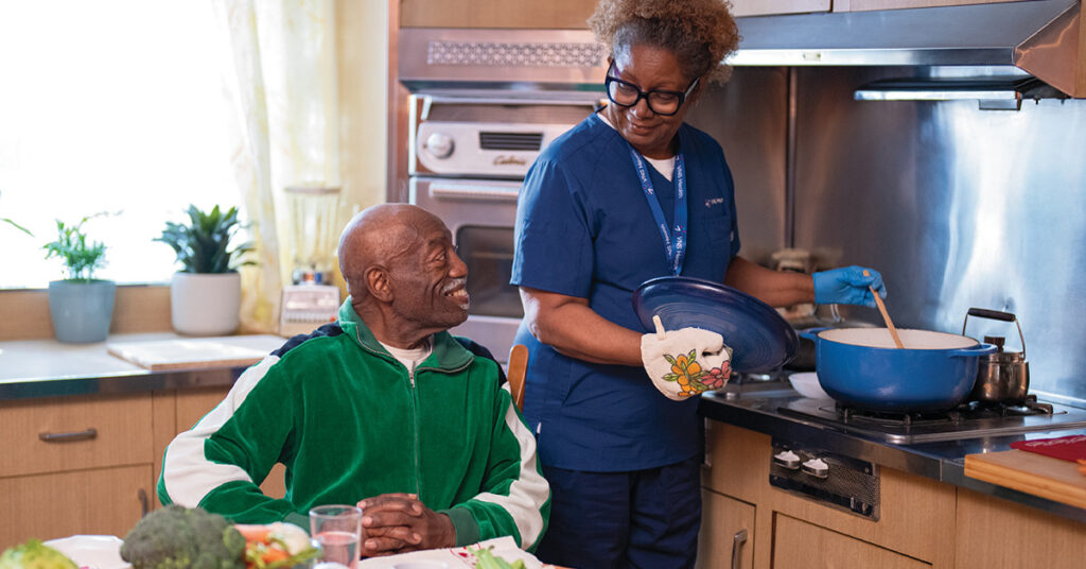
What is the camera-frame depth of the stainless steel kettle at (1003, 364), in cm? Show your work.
Edges: (991, 309), (1004, 405)
Real span across the line of sight ≈ 19.9 cm
Apparent span = √((1004 − 991)² + (405 − 309)²) = 97 px
Focal length ≈ 1000 px
Distance from the camera = focal length × real span ÷ apparent span = 1000 × 19.9 ÷ 97 = 205.2 cm
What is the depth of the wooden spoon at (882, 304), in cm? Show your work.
Edges: (864, 270), (900, 348)
Real span across the line of sight ≈ 17.3 cm
Apparent span = √((900 − 864)² + (348 − 270)²) = 86 px
Distance from the camera = focal length × real span ÷ apparent span = 1000 × 17.3 ÷ 86 = 201.2 cm
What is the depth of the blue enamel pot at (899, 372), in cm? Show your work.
Edges: (815, 350), (995, 350)
Real span across the line of sight ≈ 34.3 cm
Apparent span = 995 − 815 = 180 px
Distance from the camera = focal length × real span ÷ apparent span = 1000 × 34.3 ÷ 180 = 190.6 cm
